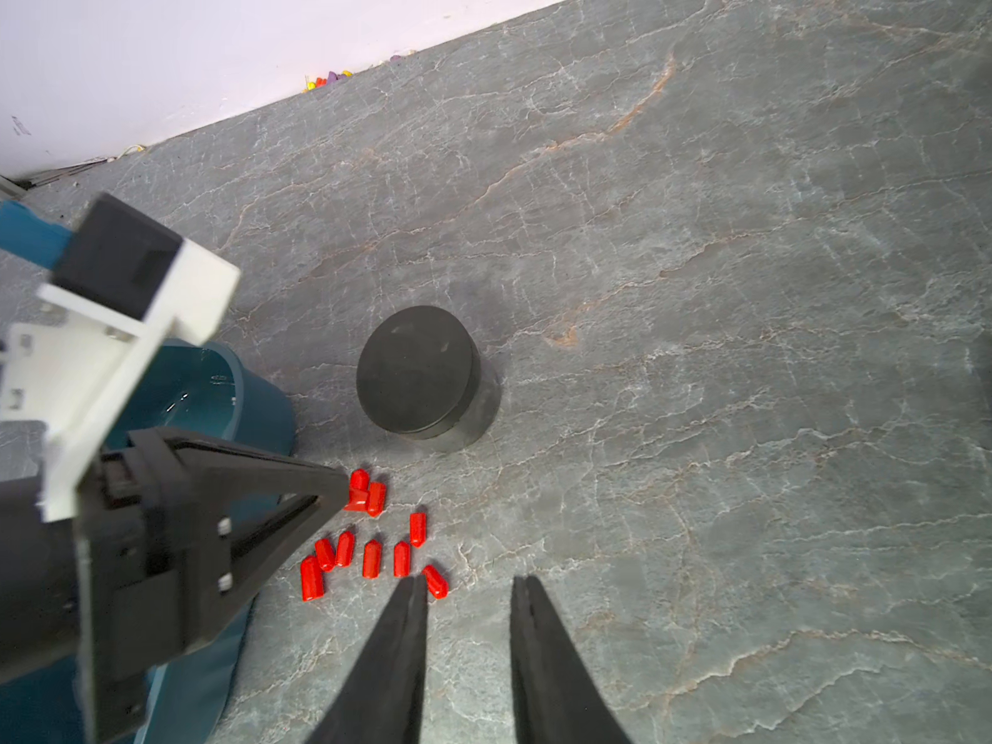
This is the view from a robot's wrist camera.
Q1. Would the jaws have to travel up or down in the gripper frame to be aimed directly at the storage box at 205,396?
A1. Down

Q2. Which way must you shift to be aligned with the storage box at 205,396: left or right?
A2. Left

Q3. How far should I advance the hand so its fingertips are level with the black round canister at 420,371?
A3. About 14 cm

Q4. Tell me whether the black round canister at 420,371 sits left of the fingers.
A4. Yep

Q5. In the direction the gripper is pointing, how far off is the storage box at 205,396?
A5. About 22 cm

